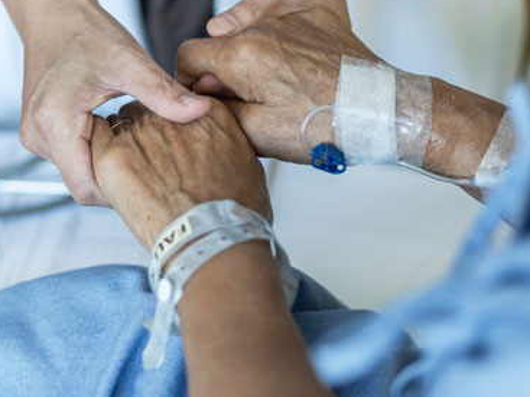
| spatial distance the white identification bracelet at <184, 276> to the hospital wristband at <197, 230> | 3.1 centimetres. |
| the hospital wristband at <197, 230> distance from lens | 76.3 centimetres. |
| the white identification bracelet at <184, 276> depth (from camera) | 74.4 centimetres. |
